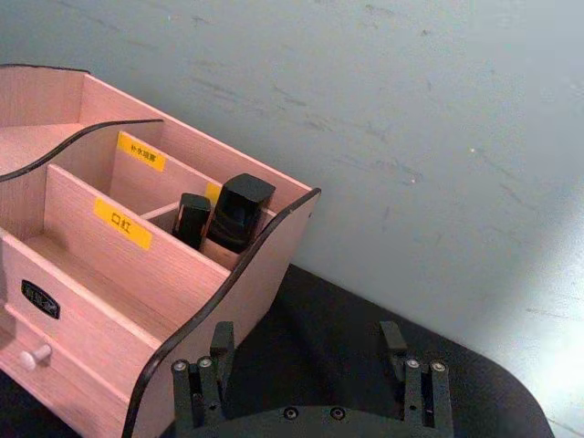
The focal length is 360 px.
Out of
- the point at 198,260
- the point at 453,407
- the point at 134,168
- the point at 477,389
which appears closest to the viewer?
the point at 198,260

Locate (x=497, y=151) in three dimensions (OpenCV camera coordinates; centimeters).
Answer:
(20.3, -6.6, 34.8)

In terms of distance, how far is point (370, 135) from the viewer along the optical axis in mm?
376

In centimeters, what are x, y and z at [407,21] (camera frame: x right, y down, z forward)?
(10.9, -18.3, 32.9)

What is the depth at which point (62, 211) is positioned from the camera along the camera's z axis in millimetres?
258

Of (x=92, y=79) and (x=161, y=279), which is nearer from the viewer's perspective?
(x=161, y=279)

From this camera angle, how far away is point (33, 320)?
8.22 inches

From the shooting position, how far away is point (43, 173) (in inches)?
9.88

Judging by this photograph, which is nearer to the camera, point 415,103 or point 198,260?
point 198,260

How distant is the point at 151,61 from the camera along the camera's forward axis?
41.5cm

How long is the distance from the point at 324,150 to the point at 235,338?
220 mm

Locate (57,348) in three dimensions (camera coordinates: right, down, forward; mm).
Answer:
(-133, 74, 204)

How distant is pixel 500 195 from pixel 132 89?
43.3cm

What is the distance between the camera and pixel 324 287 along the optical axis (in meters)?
0.429

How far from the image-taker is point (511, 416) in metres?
0.353

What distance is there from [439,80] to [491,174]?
0.351ft

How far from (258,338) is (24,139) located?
27.2cm

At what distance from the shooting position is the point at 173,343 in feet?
0.557

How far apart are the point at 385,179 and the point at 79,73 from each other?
33.2 centimetres

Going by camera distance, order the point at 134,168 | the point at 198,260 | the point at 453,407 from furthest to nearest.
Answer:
the point at 453,407 > the point at 134,168 > the point at 198,260

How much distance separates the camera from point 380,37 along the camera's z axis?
0.341 meters

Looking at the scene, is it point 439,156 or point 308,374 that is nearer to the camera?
point 308,374

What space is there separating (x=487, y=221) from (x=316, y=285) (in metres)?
0.199
